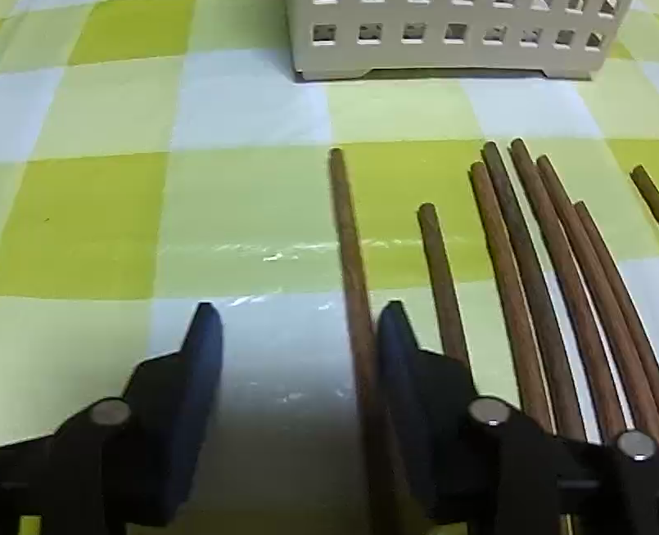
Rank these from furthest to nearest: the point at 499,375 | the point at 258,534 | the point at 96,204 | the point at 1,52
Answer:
the point at 1,52
the point at 96,204
the point at 499,375
the point at 258,534

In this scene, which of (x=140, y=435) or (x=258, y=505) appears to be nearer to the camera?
(x=140, y=435)

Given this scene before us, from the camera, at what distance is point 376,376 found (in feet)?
0.427

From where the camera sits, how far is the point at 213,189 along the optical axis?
0.159 metres

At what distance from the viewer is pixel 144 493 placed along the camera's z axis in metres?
0.069

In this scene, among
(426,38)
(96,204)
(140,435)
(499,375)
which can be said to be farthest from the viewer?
(426,38)

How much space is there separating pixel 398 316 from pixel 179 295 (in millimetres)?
61

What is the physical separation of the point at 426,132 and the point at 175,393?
130mm

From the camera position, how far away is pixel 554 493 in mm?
64

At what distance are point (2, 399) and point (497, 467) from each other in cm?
12.5

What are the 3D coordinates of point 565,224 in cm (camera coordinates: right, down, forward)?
(7.9, -1.2, 15.7)

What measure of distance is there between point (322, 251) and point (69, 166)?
0.096 metres

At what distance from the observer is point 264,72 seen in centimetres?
19.0

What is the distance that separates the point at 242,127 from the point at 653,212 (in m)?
0.158

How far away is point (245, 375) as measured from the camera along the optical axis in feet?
0.423

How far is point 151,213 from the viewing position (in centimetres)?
15.2

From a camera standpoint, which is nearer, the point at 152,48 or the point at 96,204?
the point at 96,204

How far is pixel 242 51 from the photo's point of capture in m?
0.197

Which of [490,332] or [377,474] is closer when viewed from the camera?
[377,474]

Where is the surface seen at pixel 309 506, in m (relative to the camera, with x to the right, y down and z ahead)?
(-0.004, 0.058, 0.113)

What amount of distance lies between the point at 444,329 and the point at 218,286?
64mm

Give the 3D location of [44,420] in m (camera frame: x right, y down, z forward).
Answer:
(-0.075, 0.044, 0.117)

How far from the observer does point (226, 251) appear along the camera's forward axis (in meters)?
0.147
